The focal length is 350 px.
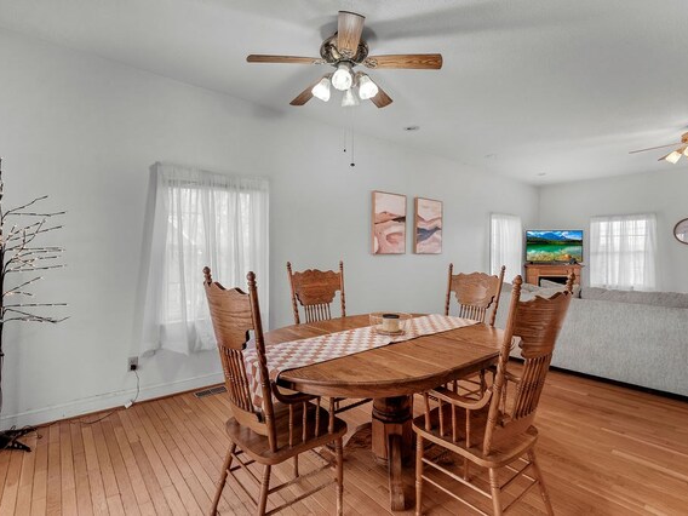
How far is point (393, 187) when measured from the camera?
4665 millimetres

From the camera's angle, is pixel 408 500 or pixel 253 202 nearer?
pixel 408 500

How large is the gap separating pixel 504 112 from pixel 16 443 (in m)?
4.68

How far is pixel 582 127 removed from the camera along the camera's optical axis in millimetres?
3912

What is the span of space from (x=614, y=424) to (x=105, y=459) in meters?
3.37

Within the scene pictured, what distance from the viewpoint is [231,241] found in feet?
10.7

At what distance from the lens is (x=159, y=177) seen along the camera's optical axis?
2904mm

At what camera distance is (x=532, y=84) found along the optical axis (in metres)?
2.93

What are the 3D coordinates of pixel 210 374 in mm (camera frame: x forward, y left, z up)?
(3281, 1216, -1067)

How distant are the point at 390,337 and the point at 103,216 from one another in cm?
237

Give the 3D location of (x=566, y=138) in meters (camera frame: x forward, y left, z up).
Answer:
(4.32, -2.79, 1.49)

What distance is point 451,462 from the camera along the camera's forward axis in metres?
2.00

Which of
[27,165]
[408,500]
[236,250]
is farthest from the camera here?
[236,250]

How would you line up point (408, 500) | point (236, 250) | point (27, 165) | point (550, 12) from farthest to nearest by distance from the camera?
point (236, 250), point (27, 165), point (550, 12), point (408, 500)

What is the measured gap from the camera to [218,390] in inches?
126

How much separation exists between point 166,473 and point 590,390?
11.1 feet

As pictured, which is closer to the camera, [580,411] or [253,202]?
[580,411]

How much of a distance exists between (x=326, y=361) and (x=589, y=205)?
23.6ft

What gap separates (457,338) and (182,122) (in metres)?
2.83

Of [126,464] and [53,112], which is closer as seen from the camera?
[126,464]

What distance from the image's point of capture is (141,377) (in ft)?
9.64

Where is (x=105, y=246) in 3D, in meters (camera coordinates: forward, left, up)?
(2.78, 1.81, 0.09)

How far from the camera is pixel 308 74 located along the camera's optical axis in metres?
2.87
